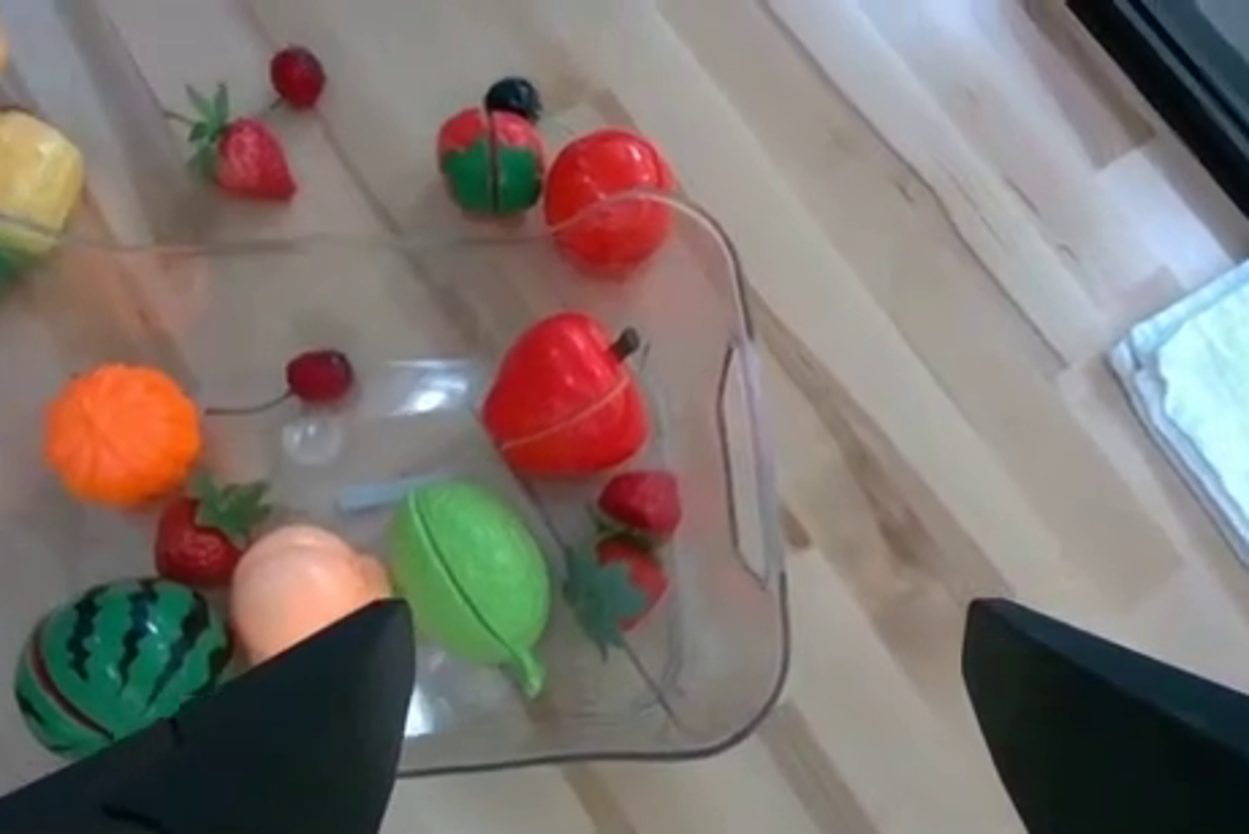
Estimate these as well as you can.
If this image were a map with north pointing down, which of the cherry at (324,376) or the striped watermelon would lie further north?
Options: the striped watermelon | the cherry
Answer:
the striped watermelon
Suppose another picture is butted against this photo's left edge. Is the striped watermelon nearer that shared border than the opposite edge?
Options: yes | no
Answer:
yes
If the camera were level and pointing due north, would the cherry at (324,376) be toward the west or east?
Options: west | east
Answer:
west
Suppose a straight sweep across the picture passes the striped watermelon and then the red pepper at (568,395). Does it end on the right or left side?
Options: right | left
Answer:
right
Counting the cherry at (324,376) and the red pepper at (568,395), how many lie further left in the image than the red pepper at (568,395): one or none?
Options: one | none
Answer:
one
